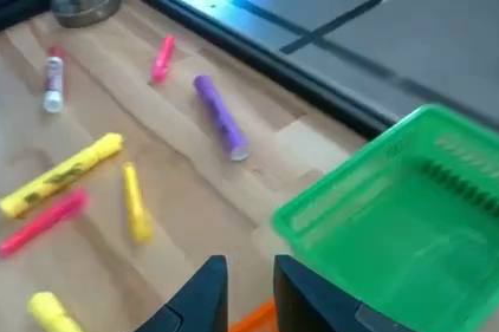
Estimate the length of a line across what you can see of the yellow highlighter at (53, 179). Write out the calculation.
Real size ≈ 12.0 cm
Endpoints: (3, 211), (122, 138)
Size in pixels = sqrt((122 - 3)^2 + (211 - 138)^2) = 140 px
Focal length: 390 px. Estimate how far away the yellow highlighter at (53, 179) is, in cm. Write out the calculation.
Depth = focal length * real size / size in pixels = 390 * 12.0 / 140 = 33.4 cm
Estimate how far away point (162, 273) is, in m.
0.28
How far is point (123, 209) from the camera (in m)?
0.33
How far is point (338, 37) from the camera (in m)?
1.92
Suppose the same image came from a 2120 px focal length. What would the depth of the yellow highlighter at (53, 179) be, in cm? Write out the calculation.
Depth = focal length * real size / size in pixels = 2120 * 12.0 / 140 = 181.7 cm
